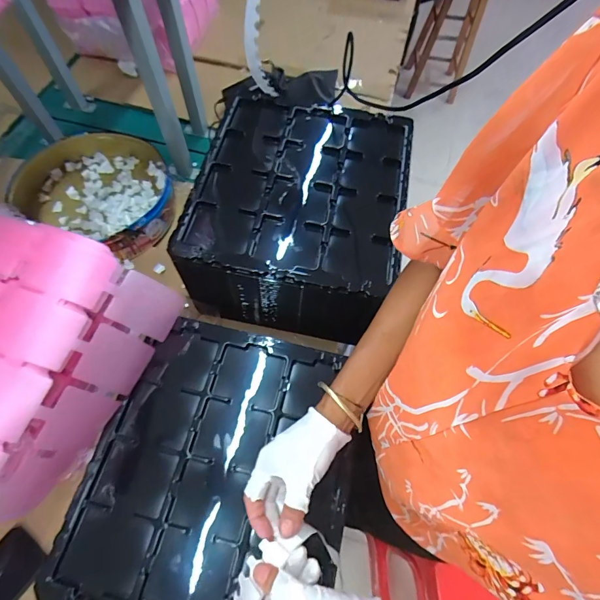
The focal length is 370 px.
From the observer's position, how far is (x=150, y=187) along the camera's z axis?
807 mm

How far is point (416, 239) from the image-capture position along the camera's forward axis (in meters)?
0.371

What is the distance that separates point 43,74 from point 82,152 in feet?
0.820

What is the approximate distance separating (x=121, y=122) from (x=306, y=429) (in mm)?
865

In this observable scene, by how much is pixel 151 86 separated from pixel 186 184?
0.611ft

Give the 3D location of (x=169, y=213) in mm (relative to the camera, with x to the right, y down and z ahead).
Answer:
(-269, -179, 767)

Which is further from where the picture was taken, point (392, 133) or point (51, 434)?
point (392, 133)

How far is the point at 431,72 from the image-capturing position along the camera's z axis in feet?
6.607

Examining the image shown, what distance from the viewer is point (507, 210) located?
0.270 m

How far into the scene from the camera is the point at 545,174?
246 mm

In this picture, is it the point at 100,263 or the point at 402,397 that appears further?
the point at 100,263

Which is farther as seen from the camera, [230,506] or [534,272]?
[230,506]

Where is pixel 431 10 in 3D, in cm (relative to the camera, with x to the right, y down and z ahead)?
(64.9, -143.2, 184.0)

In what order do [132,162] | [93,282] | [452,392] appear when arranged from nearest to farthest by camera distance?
[452,392], [93,282], [132,162]

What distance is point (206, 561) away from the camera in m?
0.449

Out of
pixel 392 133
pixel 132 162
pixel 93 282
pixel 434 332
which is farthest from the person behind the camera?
pixel 132 162

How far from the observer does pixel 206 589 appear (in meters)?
0.438

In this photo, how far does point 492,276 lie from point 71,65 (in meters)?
1.140

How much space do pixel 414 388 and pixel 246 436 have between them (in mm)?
280

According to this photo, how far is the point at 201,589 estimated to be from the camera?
1.436 ft

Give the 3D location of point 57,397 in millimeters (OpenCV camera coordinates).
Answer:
(-279, 113, 428)

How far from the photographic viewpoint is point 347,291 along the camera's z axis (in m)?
0.526

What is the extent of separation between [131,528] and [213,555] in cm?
10.8
